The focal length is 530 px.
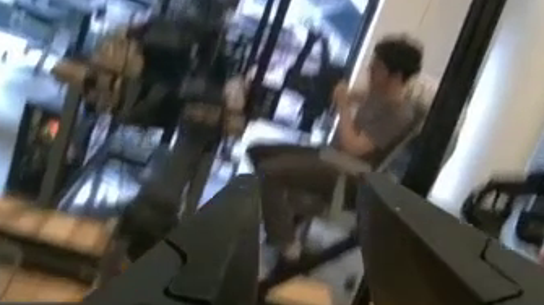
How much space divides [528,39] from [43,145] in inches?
134.22

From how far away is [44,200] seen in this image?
7.012ft

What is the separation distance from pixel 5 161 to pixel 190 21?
8.965 feet

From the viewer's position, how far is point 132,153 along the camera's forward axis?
3002 mm

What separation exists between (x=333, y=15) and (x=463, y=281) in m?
4.363

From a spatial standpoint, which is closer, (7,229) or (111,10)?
(7,229)

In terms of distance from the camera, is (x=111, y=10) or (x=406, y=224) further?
(x=111, y=10)

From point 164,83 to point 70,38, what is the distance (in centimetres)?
401.2

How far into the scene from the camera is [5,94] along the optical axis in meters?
3.884

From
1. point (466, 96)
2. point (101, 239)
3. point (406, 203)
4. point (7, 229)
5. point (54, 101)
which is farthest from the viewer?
point (54, 101)

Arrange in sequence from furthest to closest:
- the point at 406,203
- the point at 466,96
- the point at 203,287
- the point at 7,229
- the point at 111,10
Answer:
the point at 111,10 > the point at 7,229 > the point at 466,96 > the point at 406,203 > the point at 203,287

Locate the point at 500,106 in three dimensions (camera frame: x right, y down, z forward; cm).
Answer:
(174.7, -35.7, 400.7)

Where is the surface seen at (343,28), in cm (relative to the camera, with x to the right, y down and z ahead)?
(58.4, -102.4, 426.3)

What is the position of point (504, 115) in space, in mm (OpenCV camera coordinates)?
(1768, -282, 4004)

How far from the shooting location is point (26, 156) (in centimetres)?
257.6

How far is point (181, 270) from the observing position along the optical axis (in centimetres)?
6.7

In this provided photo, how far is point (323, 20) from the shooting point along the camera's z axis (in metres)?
4.266

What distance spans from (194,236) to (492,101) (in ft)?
14.162

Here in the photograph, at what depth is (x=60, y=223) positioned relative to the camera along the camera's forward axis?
94.5cm

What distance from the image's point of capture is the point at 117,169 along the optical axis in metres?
2.906

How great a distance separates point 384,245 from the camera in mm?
91

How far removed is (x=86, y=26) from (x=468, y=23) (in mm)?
3988

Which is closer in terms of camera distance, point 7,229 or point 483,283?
point 483,283
